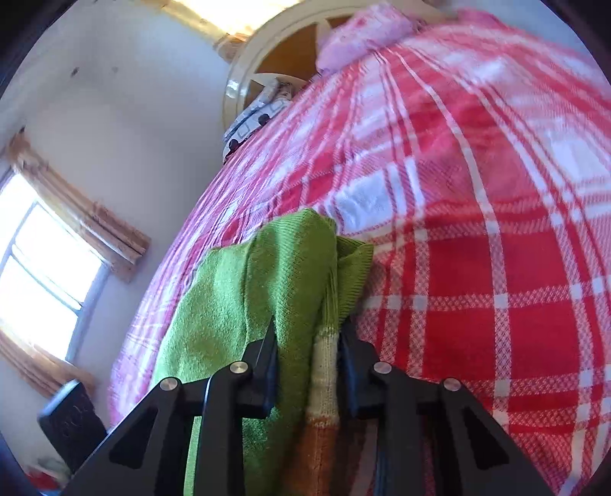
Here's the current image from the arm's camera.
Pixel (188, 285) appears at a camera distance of 39.0 cm.
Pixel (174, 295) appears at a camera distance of 43.1 cm.
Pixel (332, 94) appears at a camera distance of 50.3 cm.
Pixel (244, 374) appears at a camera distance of 7.3 cm.
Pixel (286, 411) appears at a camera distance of 7.8 cm.
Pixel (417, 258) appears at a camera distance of 11.2 cm.
